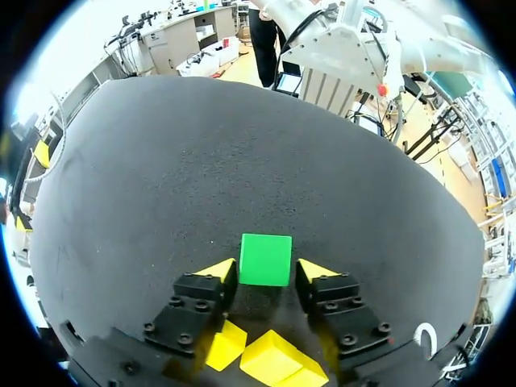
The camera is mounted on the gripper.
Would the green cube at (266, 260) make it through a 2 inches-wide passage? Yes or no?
yes

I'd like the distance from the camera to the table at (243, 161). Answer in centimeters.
15.1 centimeters

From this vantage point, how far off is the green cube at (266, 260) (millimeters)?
95 millimeters

